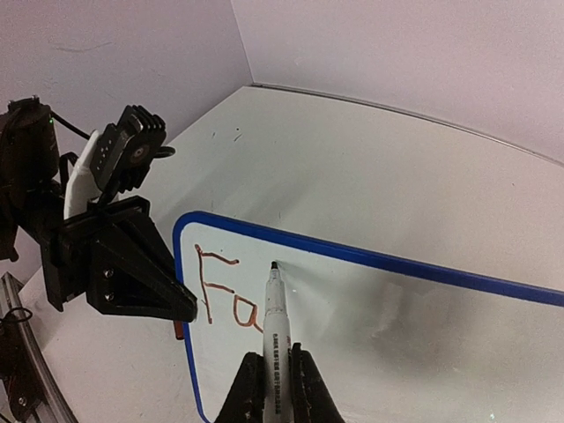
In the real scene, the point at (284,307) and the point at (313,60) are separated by 628 millimeters, point to point.
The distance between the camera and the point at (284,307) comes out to 119 millimeters.
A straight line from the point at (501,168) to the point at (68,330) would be 711 millimeters long.
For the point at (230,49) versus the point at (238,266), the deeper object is the point at (230,49).
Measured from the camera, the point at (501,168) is 383 millimeters away.
